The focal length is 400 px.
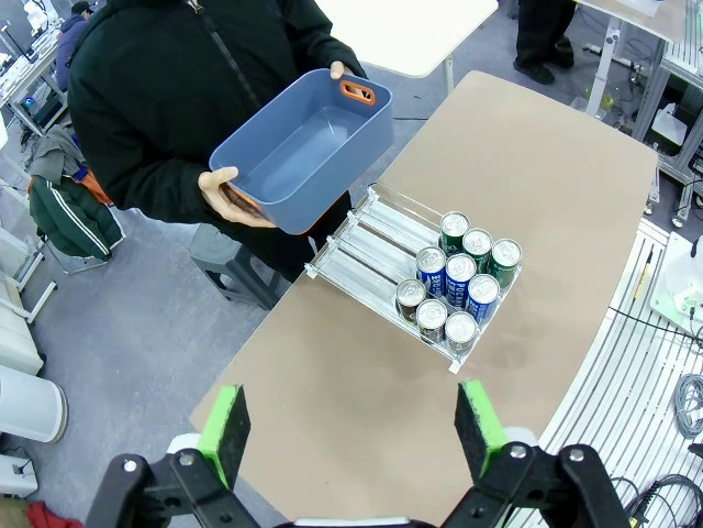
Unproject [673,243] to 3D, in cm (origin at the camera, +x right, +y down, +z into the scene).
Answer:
(85.3, -6.0, 80.0)

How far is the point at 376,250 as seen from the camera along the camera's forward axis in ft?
2.772

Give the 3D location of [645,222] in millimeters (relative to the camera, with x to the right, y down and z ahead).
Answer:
(795, -118, 862)

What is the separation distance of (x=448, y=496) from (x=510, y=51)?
8.715 ft

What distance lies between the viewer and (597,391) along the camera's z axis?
2.413 feet

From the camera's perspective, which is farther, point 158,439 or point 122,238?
point 122,238

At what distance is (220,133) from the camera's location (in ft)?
2.172

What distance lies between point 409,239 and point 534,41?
6.027 ft

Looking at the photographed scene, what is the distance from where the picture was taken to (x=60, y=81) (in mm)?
2519

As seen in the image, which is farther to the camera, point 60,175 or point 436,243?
point 60,175

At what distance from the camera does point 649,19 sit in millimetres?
1023

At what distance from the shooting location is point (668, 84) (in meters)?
1.488

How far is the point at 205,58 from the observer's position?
569 millimetres

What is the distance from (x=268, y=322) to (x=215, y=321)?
3.848 feet

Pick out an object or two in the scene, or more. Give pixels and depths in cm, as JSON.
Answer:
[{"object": "cans", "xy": [457, 286], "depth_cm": 64.7}]

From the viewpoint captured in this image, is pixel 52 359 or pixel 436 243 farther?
pixel 52 359

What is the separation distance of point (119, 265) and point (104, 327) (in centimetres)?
40.6

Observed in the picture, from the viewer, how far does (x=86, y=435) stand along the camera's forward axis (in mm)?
1731
